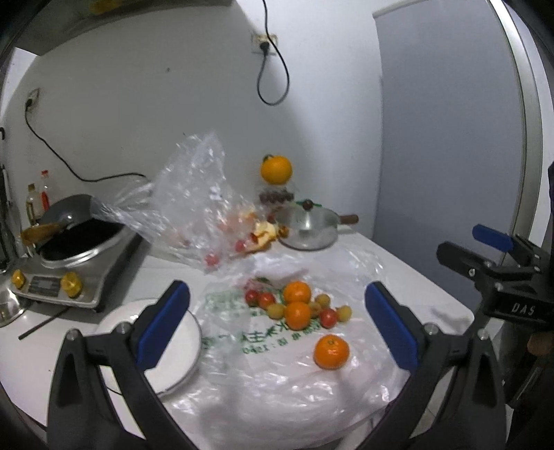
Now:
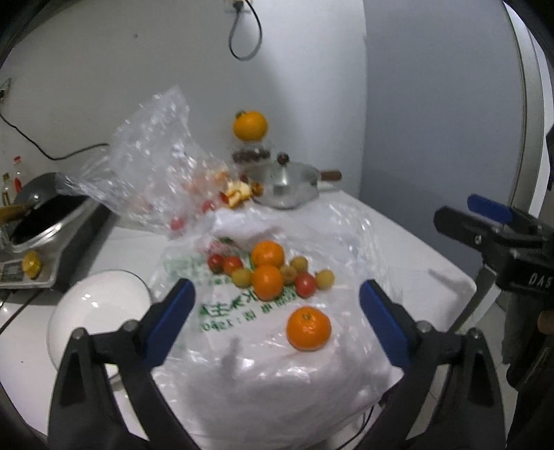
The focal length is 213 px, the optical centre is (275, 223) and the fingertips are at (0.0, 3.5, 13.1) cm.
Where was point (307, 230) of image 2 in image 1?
[328, 271]
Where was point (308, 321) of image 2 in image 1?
[332, 346]
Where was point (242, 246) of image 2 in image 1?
[275, 285]
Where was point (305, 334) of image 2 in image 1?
[329, 355]
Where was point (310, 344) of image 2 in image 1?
[333, 363]
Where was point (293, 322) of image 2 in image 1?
[319, 346]
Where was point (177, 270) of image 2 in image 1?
[217, 303]
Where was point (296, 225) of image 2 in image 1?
[319, 266]
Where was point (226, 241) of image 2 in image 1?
[263, 280]
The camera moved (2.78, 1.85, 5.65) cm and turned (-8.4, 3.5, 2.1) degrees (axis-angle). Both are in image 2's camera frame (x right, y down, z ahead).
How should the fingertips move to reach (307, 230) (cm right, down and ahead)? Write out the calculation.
Match in image 1: (328, 271)
Lens distortion: small
With the camera's turn undone = (328, 271) rotated by (8.4, -3.5, -2.1) degrees = (314, 237)
Shift in x = 314 - 307 = 7 px, too small to triangulate
Depth by eye ~ 28.1 cm
Right of the camera = (x - centre x) * depth / focal length = (307 - 275) * 28.1 / 213 = 4.2 cm
Down from the camera = (y - centre y) * depth / focal length = (230 - 223) * 28.1 / 213 = 0.9 cm
Offset = (right, down, depth) - fingertips = (4.2, 0.9, 28.1) - (0.0, 3.5, 13.1) = (4.2, -2.6, 15.0) cm
Between the fingers? no
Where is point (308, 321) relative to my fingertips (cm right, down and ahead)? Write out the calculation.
Match in image 1: (332, 346)
Lens distortion: too large to triangulate
Depth by eye ~ 17.8 cm
Right of the camera ~ 3.1 cm
Down from the camera ~ 9.0 cm
Offset = (right, down, depth) - fingertips = (3.1, 9.0, 17.8) - (0.0, 3.5, 13.1) = (3.1, 5.5, 4.7) cm
Between the fingers? no
